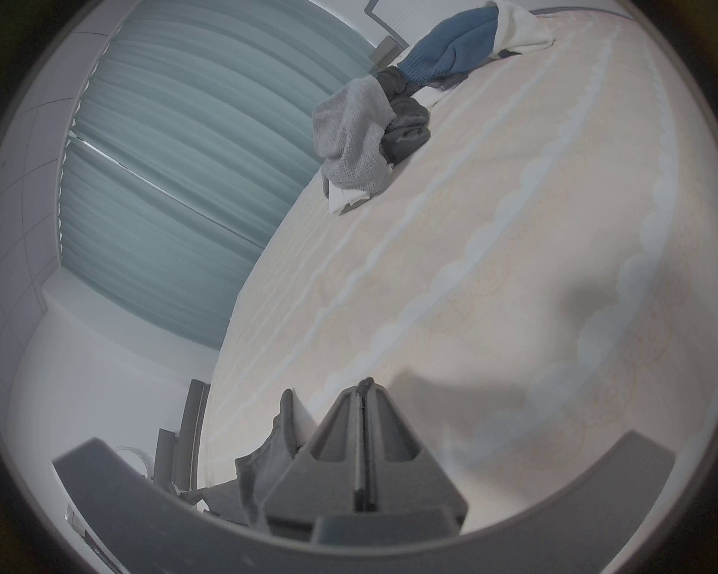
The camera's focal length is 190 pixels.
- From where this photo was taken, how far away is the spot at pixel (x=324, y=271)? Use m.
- 0.24m
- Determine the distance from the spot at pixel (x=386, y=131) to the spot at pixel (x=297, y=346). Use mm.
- 288mm
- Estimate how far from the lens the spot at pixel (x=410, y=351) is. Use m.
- 0.11m
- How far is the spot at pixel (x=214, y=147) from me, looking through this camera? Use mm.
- 937mm
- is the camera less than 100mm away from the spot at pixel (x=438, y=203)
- nope
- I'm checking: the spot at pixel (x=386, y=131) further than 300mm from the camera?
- nope
